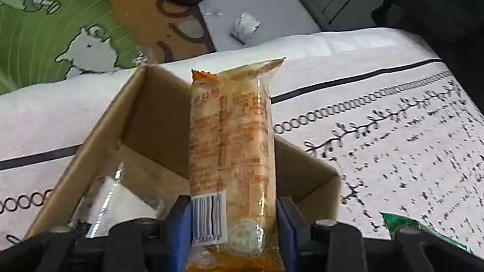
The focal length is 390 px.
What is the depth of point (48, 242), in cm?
8.5
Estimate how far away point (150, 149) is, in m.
0.28
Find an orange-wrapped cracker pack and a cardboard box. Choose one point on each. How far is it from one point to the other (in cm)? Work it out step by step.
Orange-wrapped cracker pack: at (232, 136), depth ≈ 14.6 cm
Cardboard box: at (146, 122), depth ≈ 26.6 cm
Offset across the image ≈ 6.2 cm
Depth offset = 26.6 − 14.6 = 12.0 cm
Distance = √(offset across the image² + depth offset²) = √(6.2² + 12.0²) = 13.5 cm
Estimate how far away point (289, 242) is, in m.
0.11
